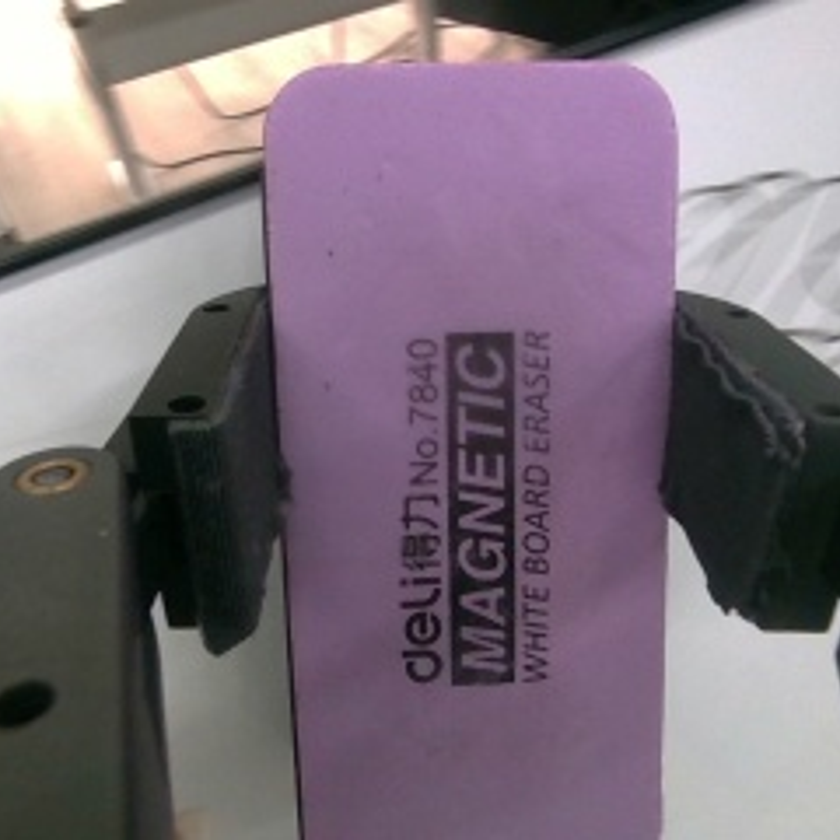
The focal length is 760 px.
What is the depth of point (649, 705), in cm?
11.0
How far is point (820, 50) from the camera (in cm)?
15.9
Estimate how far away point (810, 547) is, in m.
0.082
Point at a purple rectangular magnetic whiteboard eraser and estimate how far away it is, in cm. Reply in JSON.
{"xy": [474, 183], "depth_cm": 9.9}
